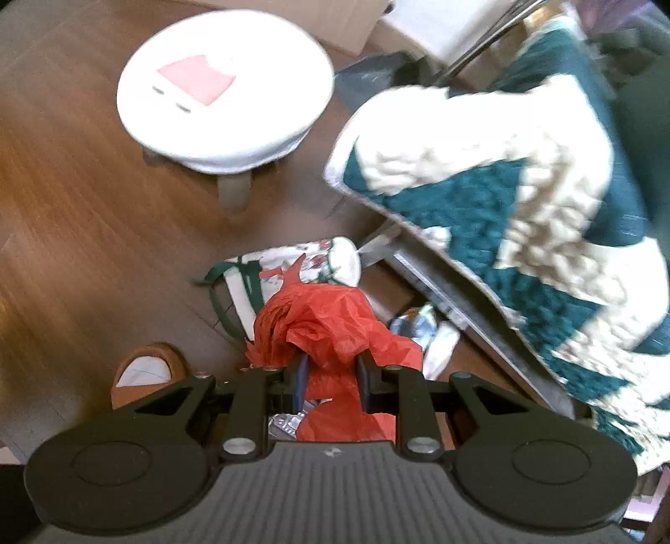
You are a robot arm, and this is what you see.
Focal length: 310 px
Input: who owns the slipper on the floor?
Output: can't tell from the photo
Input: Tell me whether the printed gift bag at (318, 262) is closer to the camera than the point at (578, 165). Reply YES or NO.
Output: NO
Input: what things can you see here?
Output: there's a round white-topped stool, a red plastic bag, a printed bag with green straps, a slipper, a teal and white blanket, a metal frame and a black gripper.
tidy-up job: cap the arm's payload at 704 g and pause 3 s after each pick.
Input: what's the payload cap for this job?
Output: 704 g
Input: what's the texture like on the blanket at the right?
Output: bumpy and puffy
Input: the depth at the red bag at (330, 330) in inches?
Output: 5 inches
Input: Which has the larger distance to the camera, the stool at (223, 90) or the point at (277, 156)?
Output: the point at (277, 156)
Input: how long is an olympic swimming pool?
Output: an olympic swimming pool is 50 metres long.
